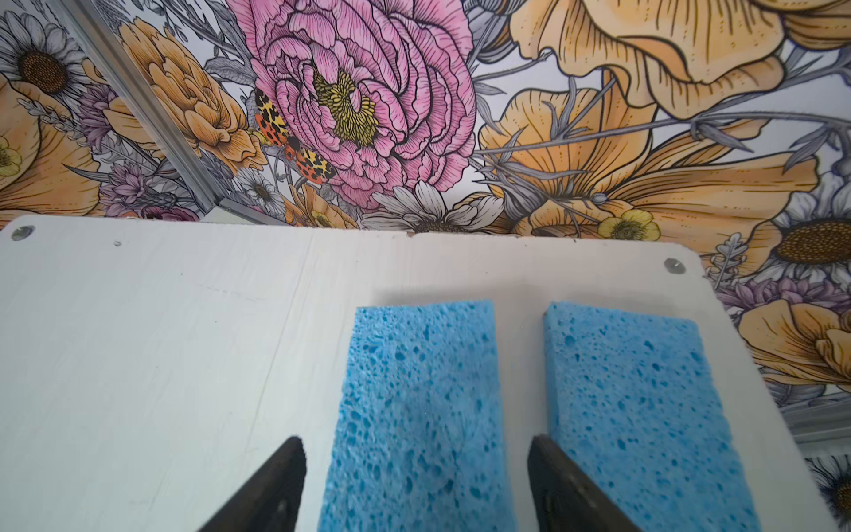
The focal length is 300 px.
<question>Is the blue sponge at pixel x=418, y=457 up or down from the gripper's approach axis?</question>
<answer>down</answer>
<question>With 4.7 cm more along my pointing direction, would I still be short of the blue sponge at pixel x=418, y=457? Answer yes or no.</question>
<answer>no</answer>
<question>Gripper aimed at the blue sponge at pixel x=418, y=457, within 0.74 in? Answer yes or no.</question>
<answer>no</answer>
